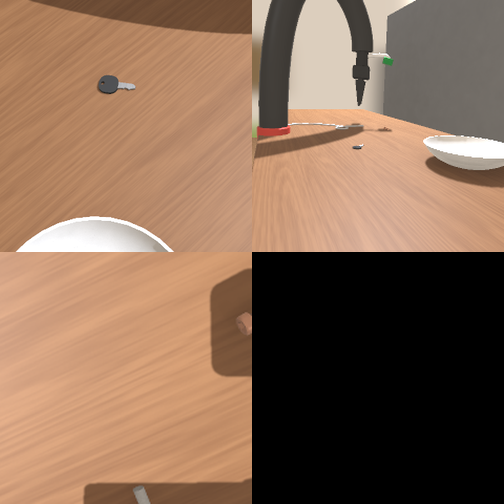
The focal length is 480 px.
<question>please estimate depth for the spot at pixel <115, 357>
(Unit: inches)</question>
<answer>9.0 in</answer>
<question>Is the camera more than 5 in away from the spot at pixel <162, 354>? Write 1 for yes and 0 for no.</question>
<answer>1</answer>
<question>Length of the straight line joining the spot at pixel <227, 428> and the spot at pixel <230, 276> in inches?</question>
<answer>2.7 in</answer>
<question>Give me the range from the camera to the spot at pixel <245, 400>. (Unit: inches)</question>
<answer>9.6 in</answer>
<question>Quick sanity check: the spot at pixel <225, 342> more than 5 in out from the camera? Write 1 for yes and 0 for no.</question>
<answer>1</answer>
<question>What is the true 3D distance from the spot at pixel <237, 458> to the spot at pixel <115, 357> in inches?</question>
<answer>3.0 in</answer>
